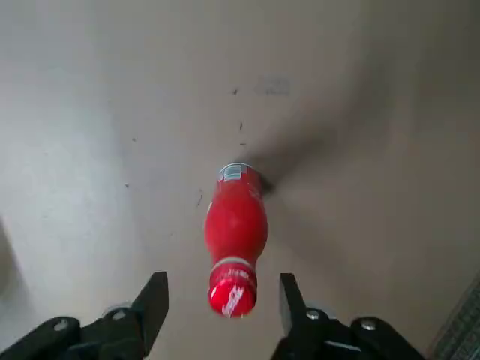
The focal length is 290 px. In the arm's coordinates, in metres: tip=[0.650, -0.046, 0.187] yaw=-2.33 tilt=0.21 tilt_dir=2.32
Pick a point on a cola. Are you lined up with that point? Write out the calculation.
Cola: at (236, 226)
Spot straight below the gripper: (225, 279)
Offset right in the picture: about 0.005 m
Offset up in the picture: about 0.011 m
Picture right, in the arm's axes = (cos(yaw), sin(yaw)) = (cos(-2.33), sin(-2.33)) = (-0.688, -0.725)
Picture up, in the arm's axes = (-sin(yaw), cos(yaw)) = (0.725, -0.688)
Move = offset right * picture right + offset up * picture up = 0.005 * (-0.688, -0.725) + 0.011 * (0.725, -0.688) = (0.005, -0.011) m
Goal = tip + move = (0.650, -0.046) + (0.005, -0.011) = (0.655, -0.057) m
Distance to move = sqrt(0.005^2 + (-0.011)^2) = 0.012 m
Lined up (within 0.02 m)? 0.012 < 0.02, so yes
